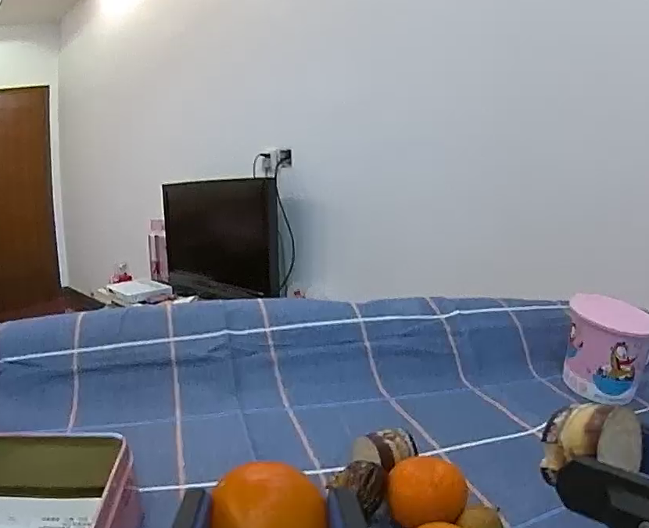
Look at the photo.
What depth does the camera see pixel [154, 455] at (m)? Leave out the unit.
0.291
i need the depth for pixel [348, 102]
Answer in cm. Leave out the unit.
155.5
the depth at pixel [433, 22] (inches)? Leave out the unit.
50.4
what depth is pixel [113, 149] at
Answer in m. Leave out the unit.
2.936
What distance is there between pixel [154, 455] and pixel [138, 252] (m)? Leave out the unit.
2.727
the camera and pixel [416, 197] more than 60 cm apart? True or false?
True
